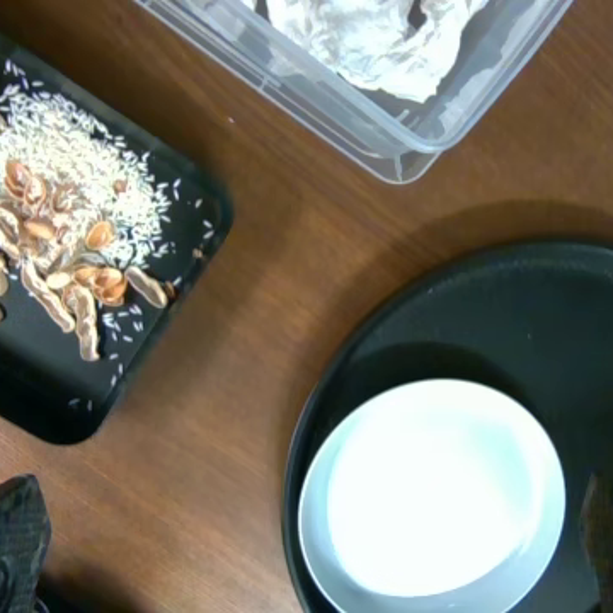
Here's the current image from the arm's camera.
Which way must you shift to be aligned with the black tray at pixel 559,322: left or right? right
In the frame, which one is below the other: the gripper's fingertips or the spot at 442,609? the spot at 442,609
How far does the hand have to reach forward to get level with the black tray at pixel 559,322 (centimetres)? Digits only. 27.6
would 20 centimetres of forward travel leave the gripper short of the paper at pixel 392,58 yes
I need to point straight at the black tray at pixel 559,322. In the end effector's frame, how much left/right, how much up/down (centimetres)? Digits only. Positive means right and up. (+16.9, -10.9)
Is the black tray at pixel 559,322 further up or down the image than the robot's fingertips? up
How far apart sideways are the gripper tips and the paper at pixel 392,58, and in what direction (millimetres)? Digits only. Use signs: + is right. +45
